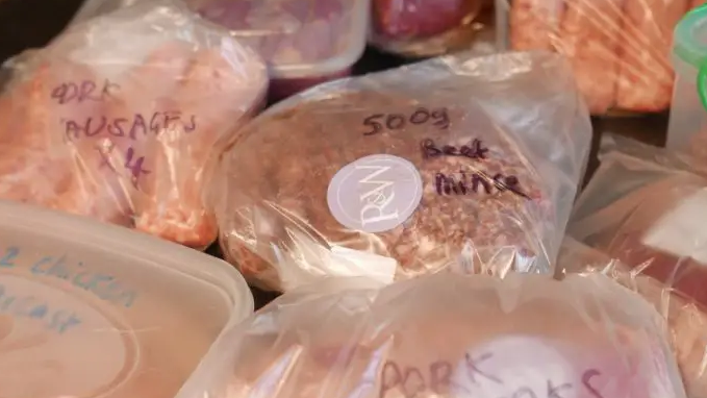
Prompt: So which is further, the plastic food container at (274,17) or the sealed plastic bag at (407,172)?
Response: plastic food container

